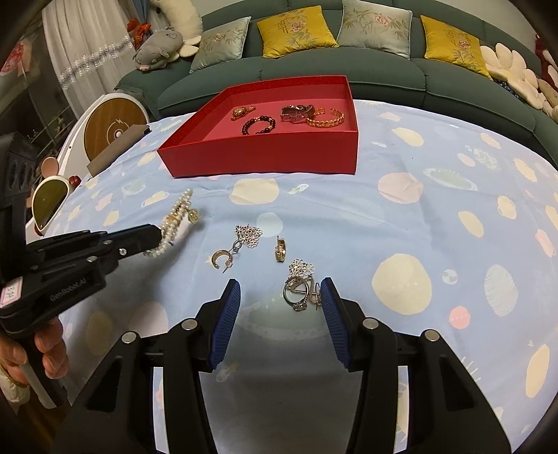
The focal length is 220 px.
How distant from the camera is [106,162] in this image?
395 millimetres

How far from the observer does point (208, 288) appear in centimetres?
15.9

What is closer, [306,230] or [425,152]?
[306,230]

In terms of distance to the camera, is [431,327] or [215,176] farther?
[215,176]

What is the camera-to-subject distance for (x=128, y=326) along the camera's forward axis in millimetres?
145

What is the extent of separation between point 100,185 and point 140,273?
32.2 cm

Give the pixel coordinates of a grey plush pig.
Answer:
(159, 45)

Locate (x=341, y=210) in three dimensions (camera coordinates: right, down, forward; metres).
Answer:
(0.054, -0.014, 0.181)

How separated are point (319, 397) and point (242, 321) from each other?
7.4 cm

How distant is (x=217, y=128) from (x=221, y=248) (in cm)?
25.7

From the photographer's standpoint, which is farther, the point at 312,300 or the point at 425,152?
the point at 425,152

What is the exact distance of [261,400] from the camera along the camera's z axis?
102mm

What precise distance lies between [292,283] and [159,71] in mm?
1496

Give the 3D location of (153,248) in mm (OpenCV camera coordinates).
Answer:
(-97, 17, 144)

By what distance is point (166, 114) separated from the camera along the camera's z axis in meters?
1.03

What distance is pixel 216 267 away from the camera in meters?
0.17

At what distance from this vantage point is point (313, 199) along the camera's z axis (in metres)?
0.19

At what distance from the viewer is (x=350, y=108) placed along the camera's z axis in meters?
0.24
